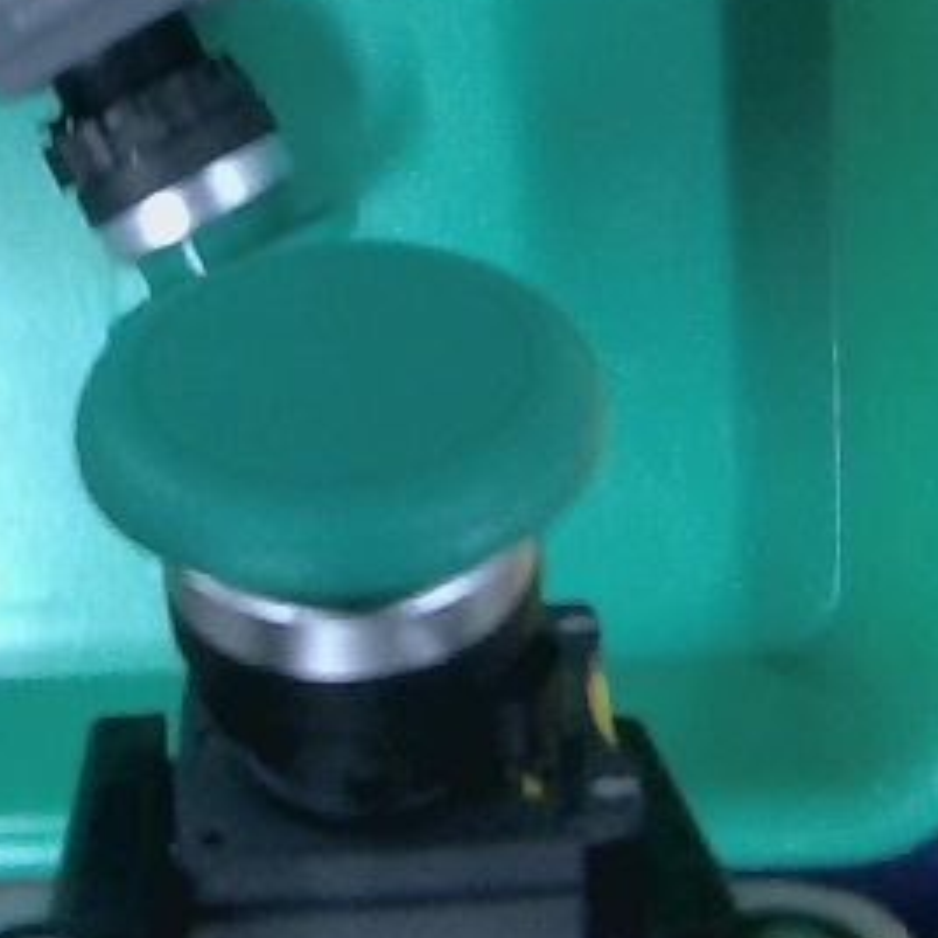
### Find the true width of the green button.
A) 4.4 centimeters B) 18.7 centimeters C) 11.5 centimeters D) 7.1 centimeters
A

